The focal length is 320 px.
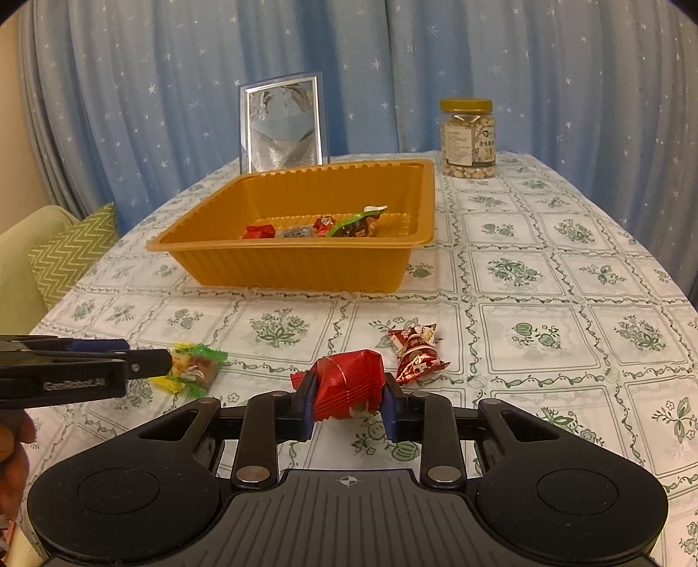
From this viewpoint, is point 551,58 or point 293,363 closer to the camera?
point 293,363

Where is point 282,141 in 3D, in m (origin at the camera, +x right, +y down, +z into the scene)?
(-0.121, -0.294, 0.542)

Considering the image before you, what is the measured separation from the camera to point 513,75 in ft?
1.826

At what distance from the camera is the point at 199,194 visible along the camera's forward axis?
2.079ft

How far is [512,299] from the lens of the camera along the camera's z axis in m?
0.248

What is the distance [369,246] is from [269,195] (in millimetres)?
266

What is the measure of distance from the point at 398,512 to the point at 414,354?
155mm

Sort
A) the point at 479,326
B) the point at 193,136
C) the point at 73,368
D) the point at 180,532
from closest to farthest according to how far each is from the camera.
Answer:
the point at 180,532
the point at 73,368
the point at 479,326
the point at 193,136

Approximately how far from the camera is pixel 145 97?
2.371ft

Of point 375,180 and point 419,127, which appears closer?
point 375,180

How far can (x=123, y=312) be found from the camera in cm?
30.8

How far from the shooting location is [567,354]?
19.1cm

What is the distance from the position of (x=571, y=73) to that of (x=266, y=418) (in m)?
0.986

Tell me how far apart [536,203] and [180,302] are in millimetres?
466

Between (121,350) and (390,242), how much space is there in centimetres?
19.0

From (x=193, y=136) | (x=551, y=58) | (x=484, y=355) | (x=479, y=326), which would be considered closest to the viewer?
(x=484, y=355)

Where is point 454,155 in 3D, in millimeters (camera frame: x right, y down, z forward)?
(180, -248, 494)

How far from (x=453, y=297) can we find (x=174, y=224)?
29.6 centimetres

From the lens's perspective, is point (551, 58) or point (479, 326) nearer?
point (479, 326)

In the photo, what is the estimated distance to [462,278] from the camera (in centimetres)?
28.1

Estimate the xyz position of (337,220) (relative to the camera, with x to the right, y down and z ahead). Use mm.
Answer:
(-13, -103, 406)

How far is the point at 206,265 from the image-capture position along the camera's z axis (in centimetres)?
29.6

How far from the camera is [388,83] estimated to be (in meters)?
0.645
